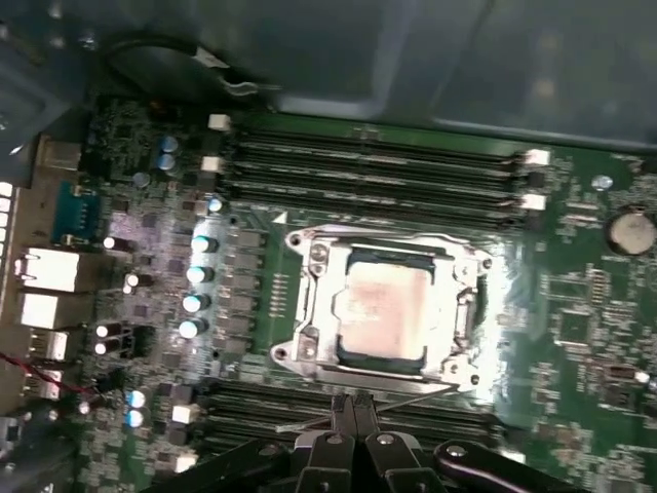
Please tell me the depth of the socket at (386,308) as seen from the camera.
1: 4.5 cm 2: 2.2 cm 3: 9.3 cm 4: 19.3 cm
4
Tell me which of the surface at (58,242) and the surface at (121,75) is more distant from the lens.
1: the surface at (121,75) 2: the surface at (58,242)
2
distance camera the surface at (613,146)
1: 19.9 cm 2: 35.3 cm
1
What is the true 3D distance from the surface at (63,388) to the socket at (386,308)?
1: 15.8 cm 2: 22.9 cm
1
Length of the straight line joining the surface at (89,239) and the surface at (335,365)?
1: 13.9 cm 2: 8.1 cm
1
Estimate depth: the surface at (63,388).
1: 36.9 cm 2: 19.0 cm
2
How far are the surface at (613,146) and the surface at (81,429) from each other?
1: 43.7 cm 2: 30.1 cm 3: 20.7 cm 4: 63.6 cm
2
